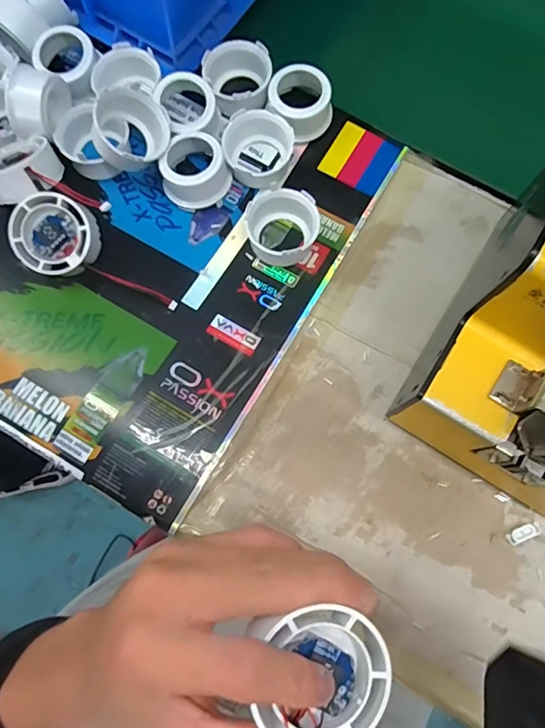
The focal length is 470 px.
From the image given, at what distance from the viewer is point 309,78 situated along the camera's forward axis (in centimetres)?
37.9

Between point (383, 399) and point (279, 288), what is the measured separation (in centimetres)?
11.2

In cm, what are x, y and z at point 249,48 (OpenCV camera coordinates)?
(-1.8, -24.9, 36.8)

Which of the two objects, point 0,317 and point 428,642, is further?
point 0,317

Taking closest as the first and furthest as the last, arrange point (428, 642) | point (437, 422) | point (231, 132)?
point (428, 642), point (437, 422), point (231, 132)

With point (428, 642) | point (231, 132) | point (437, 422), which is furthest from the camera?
point (231, 132)

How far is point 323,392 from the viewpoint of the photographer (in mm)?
330

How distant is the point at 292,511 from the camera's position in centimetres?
30.6

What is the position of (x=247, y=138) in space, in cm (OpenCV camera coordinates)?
(-2.0, -18.3, 38.0)

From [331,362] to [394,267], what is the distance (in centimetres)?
9.3

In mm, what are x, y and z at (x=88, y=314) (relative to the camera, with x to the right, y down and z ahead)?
(-133, -36, 336)

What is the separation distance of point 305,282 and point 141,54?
0.223 m

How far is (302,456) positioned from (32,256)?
0.231m

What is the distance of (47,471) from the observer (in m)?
0.943

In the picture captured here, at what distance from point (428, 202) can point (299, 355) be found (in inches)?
6.41

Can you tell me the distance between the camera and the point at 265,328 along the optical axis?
0.343 m

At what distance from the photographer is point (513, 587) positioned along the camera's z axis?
29.7 cm

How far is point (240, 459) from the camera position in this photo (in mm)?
314

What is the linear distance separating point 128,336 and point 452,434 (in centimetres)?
23.8

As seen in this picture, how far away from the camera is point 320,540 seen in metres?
0.301

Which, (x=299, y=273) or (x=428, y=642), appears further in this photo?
(x=299, y=273)

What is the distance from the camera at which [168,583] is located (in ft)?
0.568

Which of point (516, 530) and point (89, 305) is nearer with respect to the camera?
point (516, 530)
